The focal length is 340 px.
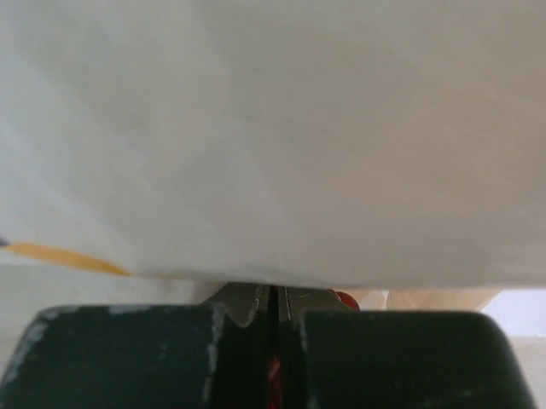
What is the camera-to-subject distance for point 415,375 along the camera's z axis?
3.0cm

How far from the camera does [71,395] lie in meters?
0.029

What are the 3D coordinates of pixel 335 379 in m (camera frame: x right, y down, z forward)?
(0.005, 0.016, 0.030)

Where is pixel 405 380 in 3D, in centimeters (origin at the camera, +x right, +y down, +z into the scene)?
(1.2, 1.6, 3.0)

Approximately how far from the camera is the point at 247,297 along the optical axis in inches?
3.22

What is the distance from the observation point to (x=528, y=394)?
0.030 meters

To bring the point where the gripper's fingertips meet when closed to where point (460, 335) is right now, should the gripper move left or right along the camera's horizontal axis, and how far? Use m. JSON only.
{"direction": "right", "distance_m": 0.019}

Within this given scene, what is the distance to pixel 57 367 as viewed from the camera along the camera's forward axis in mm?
31

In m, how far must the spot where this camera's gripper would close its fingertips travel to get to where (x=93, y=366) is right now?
0.120

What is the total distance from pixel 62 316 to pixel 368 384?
0.102 feet

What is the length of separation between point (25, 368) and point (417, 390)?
1.42 inches

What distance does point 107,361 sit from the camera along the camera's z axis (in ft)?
0.102

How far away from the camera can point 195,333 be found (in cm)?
3.3

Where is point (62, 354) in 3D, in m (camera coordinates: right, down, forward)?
(-0.020, 0.014, 0.031)

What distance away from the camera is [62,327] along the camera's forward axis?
3.3 cm

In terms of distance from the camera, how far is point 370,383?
0.030 m

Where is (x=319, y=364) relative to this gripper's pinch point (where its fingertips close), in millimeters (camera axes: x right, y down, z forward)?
(5, -2, -118)

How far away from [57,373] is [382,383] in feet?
0.097
